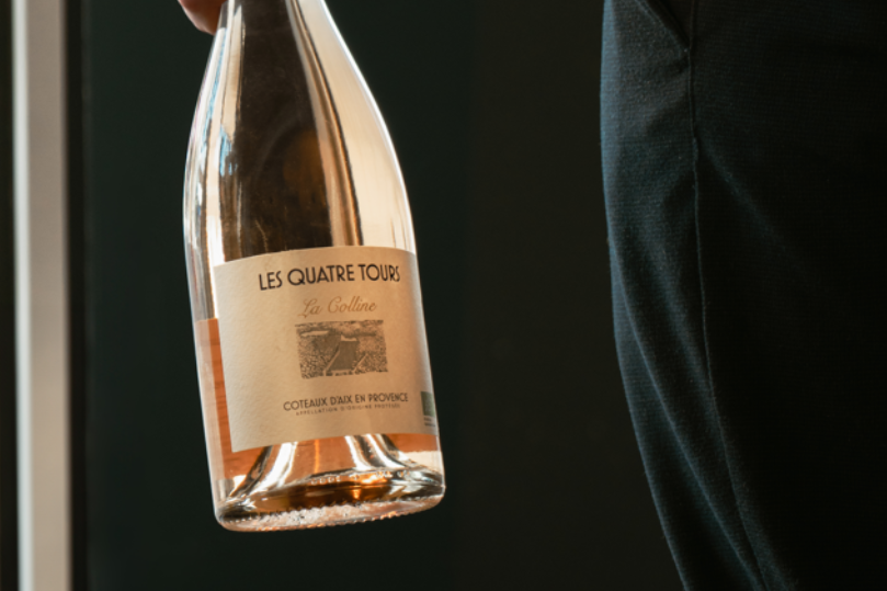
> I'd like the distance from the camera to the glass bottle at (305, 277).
about 70.1 centimeters
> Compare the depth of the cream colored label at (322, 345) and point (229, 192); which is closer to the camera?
the cream colored label at (322, 345)
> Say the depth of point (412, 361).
about 71.5 centimeters
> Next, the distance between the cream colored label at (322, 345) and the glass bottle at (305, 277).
about 2.6 centimeters
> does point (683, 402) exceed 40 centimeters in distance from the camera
yes
